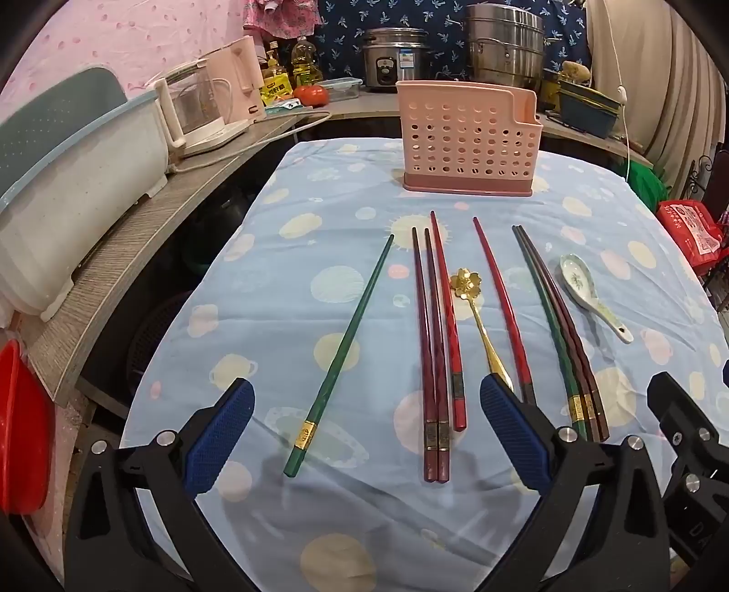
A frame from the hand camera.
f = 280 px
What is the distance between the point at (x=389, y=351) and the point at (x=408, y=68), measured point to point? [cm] 96.3cm
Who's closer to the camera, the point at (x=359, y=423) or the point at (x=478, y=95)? the point at (x=359, y=423)
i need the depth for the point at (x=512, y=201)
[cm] 32.0cm
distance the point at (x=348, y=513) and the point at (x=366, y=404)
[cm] 7.6cm
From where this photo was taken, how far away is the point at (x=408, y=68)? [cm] 70.9cm
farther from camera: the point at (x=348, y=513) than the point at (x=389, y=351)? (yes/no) no
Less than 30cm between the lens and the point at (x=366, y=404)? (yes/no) yes
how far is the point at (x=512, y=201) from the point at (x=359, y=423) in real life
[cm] 32.5cm
